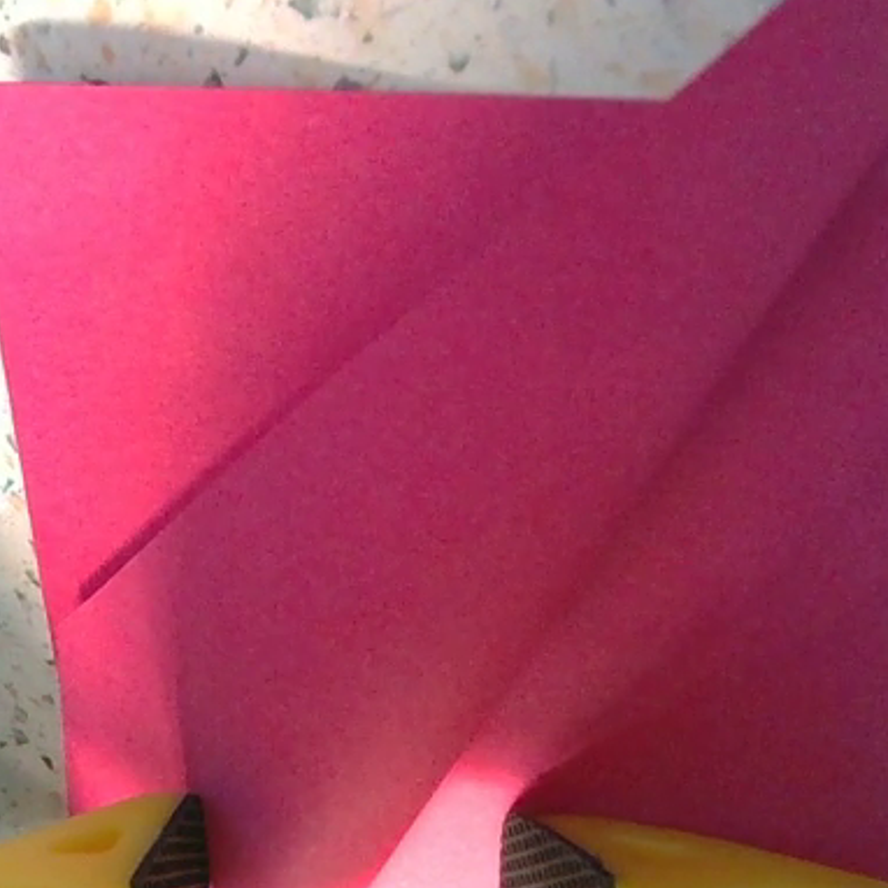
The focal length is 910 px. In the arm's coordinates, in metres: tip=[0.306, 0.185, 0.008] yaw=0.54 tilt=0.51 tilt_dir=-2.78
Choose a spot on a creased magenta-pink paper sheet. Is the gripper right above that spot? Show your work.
Creased magenta-pink paper sheet: at (624, 461)
Where the gripper would land: (374, 837)
Offset right in the image ≈ 0.022 m
Offset up in the image ≈ 0.044 m
Image right, in the arm's axes = (cos(yaw), sin(yaw)) = (cos(0.54), sin(0.54)) = (0.858, 0.514)
Image up, in the arm's axes = (-sin(yaw), cos(yaw)) = (-0.514, 0.858)
Move = offset right · image right + offset up · image up = 0.022 · (0.858, 0.514) + 0.044 · (-0.514, 0.858) = (-0.004, 0.049) m
Goal = tip + move = (0.306, 0.185) + (-0.004, 0.049) = (0.302, 0.234) m
Distance to move = √((-0.004)² + 0.049²) = 0.049 m
Lined up (within 0.02 m)? 0.049 ≥ 0.02, so no
